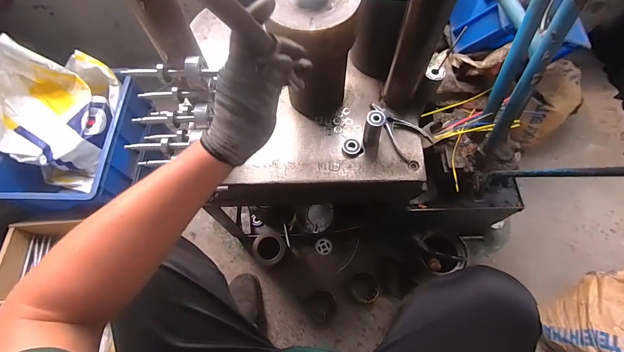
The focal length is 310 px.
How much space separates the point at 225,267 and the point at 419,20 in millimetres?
821

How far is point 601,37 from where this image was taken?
48.04 inches

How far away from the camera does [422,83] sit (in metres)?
0.587

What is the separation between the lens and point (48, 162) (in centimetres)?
81.8

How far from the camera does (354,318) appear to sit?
2.852 ft

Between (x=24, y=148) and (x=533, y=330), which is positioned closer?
(x=533, y=330)

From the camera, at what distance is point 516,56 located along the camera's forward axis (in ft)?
1.725

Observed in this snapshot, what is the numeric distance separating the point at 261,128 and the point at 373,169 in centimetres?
29.0

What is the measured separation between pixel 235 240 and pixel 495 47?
2.824 feet

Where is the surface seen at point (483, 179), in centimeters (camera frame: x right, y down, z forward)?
(36.1, 0.6, 65.4)

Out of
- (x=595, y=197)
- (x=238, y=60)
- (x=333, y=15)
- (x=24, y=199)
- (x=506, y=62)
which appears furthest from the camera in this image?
(x=595, y=197)

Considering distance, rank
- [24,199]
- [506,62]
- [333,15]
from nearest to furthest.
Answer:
1. [333,15]
2. [506,62]
3. [24,199]

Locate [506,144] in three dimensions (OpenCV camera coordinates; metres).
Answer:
(0.432, -0.070, 0.690)

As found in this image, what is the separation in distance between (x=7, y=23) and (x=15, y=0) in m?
0.087

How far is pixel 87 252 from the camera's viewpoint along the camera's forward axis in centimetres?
31.2

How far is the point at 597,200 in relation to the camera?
1045 millimetres

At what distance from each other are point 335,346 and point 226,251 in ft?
1.360

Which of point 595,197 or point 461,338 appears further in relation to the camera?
point 595,197

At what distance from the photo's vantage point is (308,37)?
436 mm

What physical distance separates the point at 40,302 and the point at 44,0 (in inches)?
46.95

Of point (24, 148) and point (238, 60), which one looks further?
point (24, 148)

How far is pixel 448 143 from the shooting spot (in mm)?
688

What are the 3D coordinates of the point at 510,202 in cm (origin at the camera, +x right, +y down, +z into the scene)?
(47.3, 6.3, 74.2)
